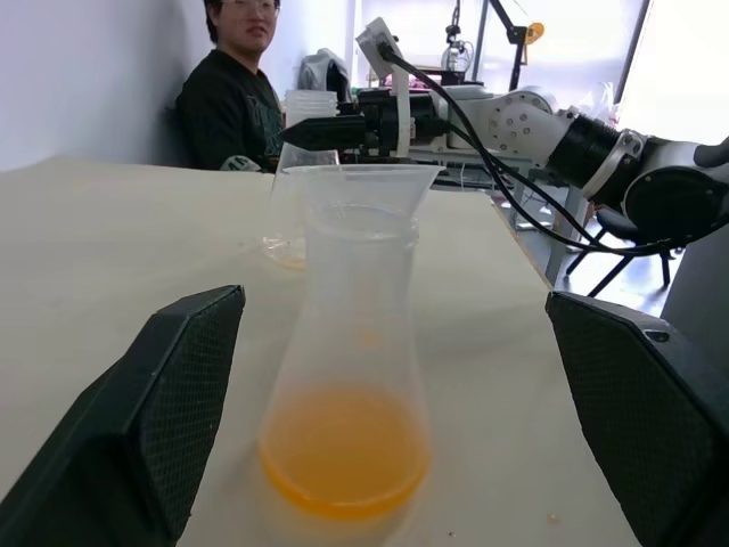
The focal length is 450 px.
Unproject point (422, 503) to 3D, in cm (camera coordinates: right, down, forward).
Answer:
(2.8, 11.1, 21.7)

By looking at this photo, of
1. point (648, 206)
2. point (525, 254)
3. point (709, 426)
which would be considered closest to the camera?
point (709, 426)

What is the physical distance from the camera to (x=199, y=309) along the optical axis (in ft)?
0.257

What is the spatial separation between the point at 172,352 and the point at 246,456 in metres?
0.187

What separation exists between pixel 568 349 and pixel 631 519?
0.105 feet

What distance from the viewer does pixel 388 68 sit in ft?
1.191

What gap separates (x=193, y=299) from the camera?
0.277ft

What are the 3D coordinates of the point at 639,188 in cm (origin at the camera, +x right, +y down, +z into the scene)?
(21.5, -6.8, 34.7)

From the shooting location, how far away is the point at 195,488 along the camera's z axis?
0.073 meters

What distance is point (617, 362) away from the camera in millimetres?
75

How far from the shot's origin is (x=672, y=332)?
7.2 centimetres

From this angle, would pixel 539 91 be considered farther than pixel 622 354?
Yes

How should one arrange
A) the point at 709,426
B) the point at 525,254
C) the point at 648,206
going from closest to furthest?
1. the point at 709,426
2. the point at 648,206
3. the point at 525,254

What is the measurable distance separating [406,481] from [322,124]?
11.31 inches

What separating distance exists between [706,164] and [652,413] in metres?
0.346

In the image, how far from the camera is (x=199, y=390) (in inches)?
2.97

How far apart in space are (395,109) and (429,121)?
3.3 cm

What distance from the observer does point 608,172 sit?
36.3cm

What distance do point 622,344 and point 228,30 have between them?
4.144 ft

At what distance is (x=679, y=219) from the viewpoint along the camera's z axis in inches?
13.43

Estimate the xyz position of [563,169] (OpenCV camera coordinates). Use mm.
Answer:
(170, -90, 381)

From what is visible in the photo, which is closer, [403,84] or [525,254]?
[403,84]

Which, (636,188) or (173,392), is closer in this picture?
(173,392)
